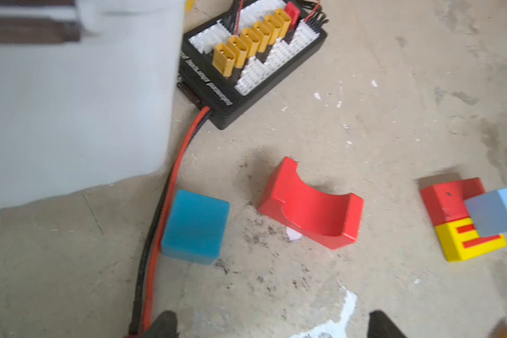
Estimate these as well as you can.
Q: With left and right reversed by mistake, which of the light blue cube at (x=502, y=210) or the red arch block at (x=324, y=216) would be picked as 'the one on the right'?
1. the red arch block
2. the light blue cube
A: 1
Q: If a cloth is pulled across the picture starting from the left edge, which gets covered first: the light blue cube at (x=502, y=210) or the teal-blue block at (x=196, y=223)?
1. the teal-blue block
2. the light blue cube
A: 1
Q: Going sideways from the right border of the picture to the teal-blue block at (x=196, y=223), would the path cross the red arch block at (x=324, y=216)'s horizontal position?
1. no
2. yes
A: 2
